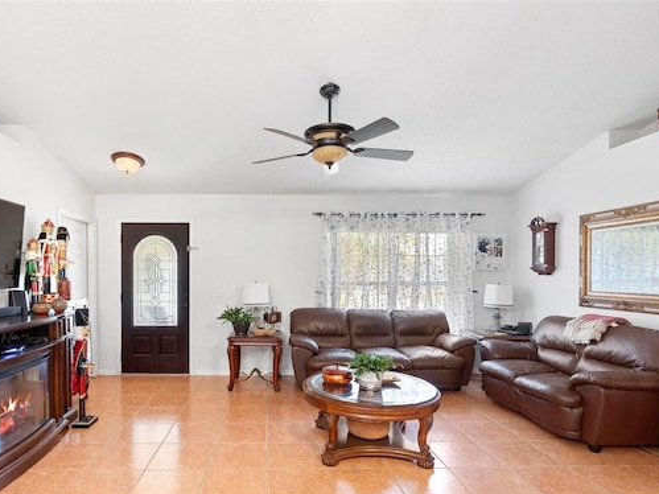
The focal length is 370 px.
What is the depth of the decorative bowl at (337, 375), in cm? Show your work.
Edge pixels: (322, 374), (352, 375)
Physical size ≈ 25.8 cm
Size in pixels = sqrt((352 - 322)^2 + (375 - 374)^2) = 30 px
Depth = focal length * physical size / size in pixels = 370 * 25.8 / 30 = 318.2 cm
